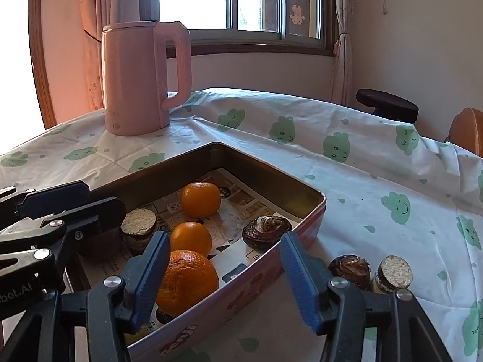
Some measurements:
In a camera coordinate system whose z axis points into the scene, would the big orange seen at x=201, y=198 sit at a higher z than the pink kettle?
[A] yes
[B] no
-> B
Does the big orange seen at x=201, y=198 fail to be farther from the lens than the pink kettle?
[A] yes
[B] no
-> A
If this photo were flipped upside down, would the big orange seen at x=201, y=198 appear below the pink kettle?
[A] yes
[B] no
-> B
